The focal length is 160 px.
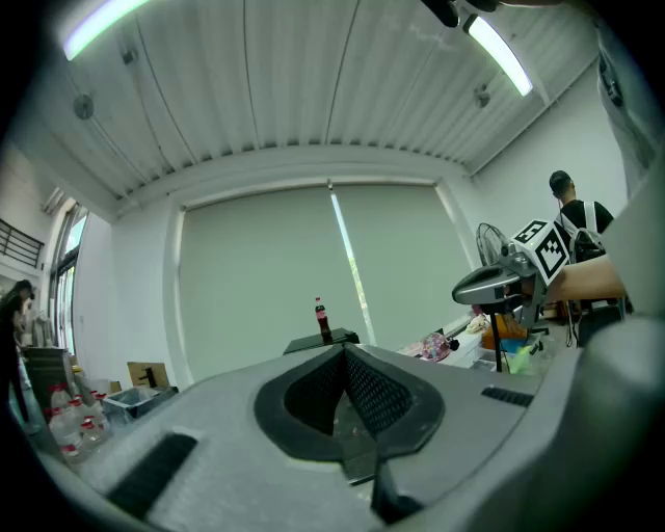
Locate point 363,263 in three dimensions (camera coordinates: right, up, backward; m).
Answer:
(0.263, 0.032, -1.550)

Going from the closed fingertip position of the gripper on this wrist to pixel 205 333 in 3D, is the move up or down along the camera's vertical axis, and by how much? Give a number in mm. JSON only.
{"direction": "down", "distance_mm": 542}

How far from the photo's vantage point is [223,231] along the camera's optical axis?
1.366 metres

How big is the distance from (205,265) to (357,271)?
1.492 metres

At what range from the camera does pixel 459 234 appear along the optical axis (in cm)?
195.8

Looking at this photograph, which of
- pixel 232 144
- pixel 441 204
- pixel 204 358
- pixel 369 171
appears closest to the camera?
pixel 204 358

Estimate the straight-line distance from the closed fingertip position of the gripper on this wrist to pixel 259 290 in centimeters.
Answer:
138.7

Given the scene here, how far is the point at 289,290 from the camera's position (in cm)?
135.5

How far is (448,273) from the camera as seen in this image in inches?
68.64

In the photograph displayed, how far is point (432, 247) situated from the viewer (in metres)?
1.792

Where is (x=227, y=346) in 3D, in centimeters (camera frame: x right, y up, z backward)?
(-95.4, -69.7, -111.8)

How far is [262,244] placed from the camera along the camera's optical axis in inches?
55.44

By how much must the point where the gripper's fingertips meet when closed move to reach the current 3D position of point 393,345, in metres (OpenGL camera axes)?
(0.546, -0.722, -1.288)

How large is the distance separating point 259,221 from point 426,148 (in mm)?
2422

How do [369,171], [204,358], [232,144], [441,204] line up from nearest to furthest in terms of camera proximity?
[204,358]
[232,144]
[369,171]
[441,204]

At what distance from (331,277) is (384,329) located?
0.719 metres

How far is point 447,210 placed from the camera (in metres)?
2.052

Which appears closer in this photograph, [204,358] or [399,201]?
[204,358]

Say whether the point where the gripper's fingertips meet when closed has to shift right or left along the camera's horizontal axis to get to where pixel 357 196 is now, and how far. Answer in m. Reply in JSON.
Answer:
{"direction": "right", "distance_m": 0.243}

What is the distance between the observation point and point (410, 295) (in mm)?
1564

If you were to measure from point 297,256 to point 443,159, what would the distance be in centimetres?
274.5

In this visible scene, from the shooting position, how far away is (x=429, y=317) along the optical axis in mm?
1547

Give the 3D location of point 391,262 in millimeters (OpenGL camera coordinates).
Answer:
(578, 45, -1616)

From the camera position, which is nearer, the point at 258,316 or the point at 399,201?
the point at 258,316

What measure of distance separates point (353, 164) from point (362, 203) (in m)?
0.463

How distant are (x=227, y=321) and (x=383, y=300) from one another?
4.816 ft

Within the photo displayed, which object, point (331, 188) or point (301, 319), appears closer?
point (301, 319)
